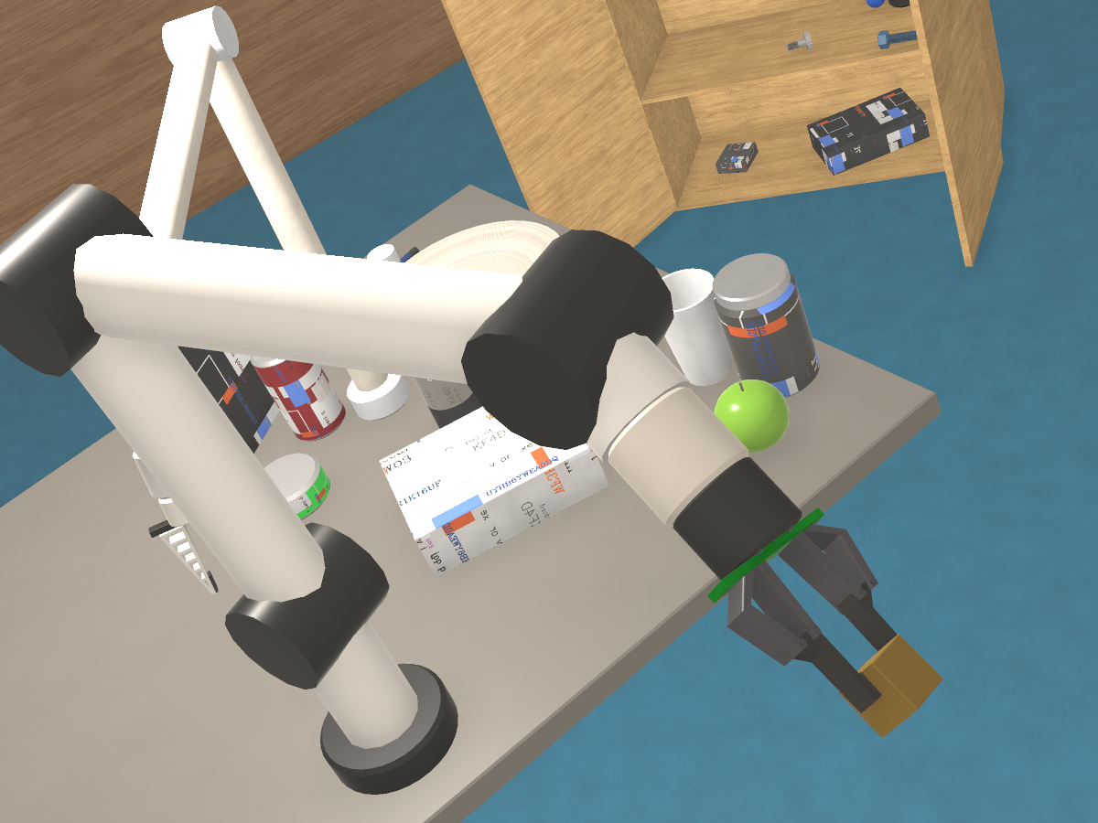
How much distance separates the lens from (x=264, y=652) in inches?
45.42

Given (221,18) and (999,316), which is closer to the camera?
(221,18)

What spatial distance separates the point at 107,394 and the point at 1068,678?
1479 mm

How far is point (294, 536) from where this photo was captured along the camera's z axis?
3.657 ft

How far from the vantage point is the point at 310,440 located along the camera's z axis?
5.492 ft

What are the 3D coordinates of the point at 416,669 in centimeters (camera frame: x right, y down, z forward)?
(-11.8, 23.1, 128.5)

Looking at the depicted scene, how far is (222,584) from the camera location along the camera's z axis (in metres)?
1.53

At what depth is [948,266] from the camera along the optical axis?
2784 millimetres

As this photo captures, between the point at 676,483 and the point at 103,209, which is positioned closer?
the point at 676,483

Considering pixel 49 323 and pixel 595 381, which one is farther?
pixel 49 323

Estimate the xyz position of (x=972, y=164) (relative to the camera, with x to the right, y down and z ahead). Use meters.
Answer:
(0.807, -0.472, 2.747)

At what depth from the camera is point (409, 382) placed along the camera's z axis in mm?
1702

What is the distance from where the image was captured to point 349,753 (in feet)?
4.06

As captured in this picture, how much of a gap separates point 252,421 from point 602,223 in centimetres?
156.8

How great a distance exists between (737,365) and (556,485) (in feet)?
0.72

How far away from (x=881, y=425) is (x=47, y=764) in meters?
0.88

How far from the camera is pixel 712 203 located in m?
3.24
